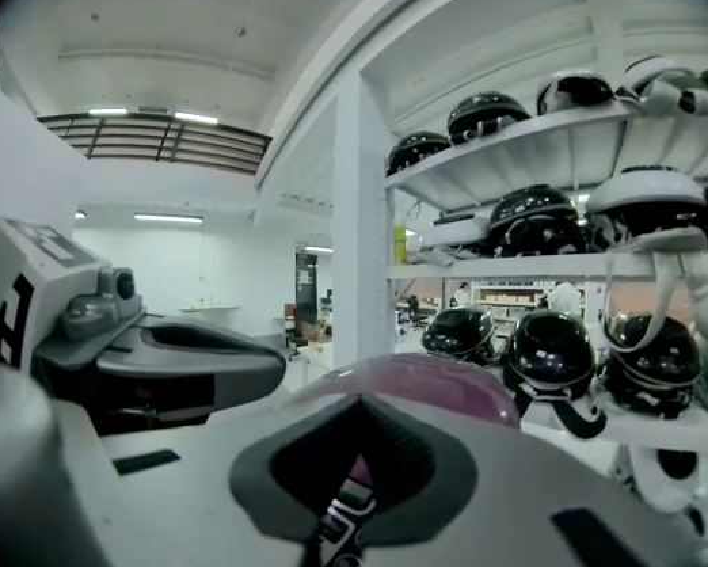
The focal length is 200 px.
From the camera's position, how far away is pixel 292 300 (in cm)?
441.4

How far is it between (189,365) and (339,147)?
1.221 m

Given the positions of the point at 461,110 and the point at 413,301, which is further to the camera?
the point at 413,301

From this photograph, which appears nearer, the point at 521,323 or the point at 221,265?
the point at 521,323

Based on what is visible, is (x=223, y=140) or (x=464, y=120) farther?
(x=223, y=140)

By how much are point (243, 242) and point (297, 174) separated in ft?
7.669

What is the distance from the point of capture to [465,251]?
25.07 inches

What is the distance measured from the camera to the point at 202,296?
3333 millimetres

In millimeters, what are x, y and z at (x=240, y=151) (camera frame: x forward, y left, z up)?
(2850, 1888, 2199)

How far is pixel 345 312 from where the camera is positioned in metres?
0.944

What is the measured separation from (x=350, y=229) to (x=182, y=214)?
11.863 feet

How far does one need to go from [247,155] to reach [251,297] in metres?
2.624

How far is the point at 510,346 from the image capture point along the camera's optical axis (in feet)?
2.008

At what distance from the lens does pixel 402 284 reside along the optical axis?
94.7 cm

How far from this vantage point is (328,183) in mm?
2838

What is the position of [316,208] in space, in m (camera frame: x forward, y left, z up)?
(3.497, 0.664, 1.335)

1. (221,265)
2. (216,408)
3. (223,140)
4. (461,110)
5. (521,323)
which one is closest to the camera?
(216,408)

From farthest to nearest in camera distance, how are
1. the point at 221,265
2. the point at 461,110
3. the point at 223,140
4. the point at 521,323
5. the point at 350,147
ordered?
the point at 221,265 > the point at 223,140 > the point at 350,147 > the point at 521,323 > the point at 461,110

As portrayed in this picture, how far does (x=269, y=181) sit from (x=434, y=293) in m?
5.138

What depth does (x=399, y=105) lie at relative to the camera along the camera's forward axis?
1391 mm

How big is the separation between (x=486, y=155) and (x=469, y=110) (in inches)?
6.58

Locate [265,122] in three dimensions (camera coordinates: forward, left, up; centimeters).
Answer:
(381.2, 204.4, 366.6)

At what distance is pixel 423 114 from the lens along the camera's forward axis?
4.779ft
